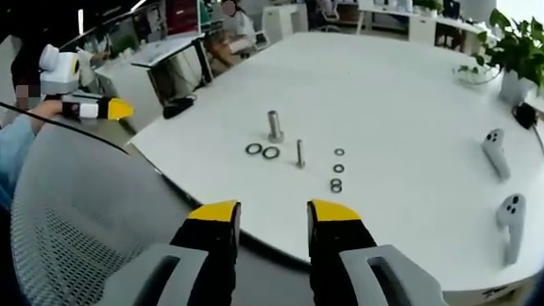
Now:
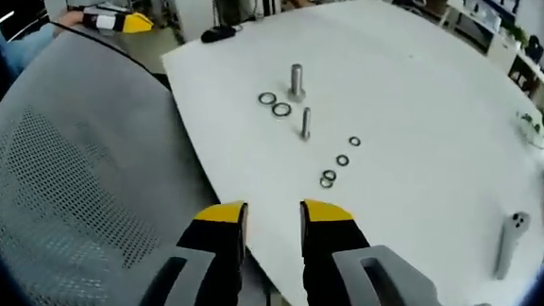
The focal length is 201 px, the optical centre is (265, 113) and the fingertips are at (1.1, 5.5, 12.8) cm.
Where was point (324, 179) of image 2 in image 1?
[334, 186]
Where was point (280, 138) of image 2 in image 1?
[278, 174]
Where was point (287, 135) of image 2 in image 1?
[284, 170]
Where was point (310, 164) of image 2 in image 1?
[313, 184]
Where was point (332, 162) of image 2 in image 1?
[332, 173]
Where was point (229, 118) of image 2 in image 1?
[228, 175]
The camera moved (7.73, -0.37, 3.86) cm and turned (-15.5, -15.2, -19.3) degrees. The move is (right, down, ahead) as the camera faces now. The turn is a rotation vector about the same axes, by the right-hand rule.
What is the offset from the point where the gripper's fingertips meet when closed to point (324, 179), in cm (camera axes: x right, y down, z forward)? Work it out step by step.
Match in image 1: (334, 186)
Lens distortion: small
Without the rotation = (334, 186) rotated by (15.5, 15.2, 19.3) degrees = (370, 162)
Shift in x = 370 - 324 = 46 px
Pixels from centre = 370 - 265 = 105 px
Depth = (focal length × move right - pixels from centre × move ahead) / shift = (201 × 7.73 - 105 × 3.86) / 46 = (1553.73 - 405.3) / 46 = 1148.43 / 46 = 25.0 cm
Right of the camera ≈ 7.9 cm
Down from the camera ≈ 8.9 cm
From the fingertips = (right, down, depth) - fingertips = (7.9, 8.9, 25.0) - (1.1, 5.5, 12.8) = (6.8, 3.4, 12.2) cm
If I closed now, would that point be between the fingertips? no
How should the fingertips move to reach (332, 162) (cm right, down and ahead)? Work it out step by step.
Match in image 1: (332, 173)
Lens distortion: small
Without the rotation = (332, 173) rotated by (15.5, 15.2, 19.3) degrees = (374, 150)
Shift in x = 374 - 332 = 42 px
Pixels from centre = 374 - 265 = 109 px
Depth = (focal length × move right - pixels from centre × move ahead) / shift = (201 × 7.73 - 109 × 3.86) / 42 = (1553.73 - 420.74) / 42 = 1132.99 / 42 = 27.0 cm
Right of the camera ≈ 9.6 cm
Down from the camera ≈ 7.0 cm
From the fingertips = (right, down, depth) - fingertips = (9.6, 7.0, 27.0) - (1.1, 5.5, 12.8) = (8.5, 1.5, 14.2) cm
If I closed now, would that point be between the fingertips? no
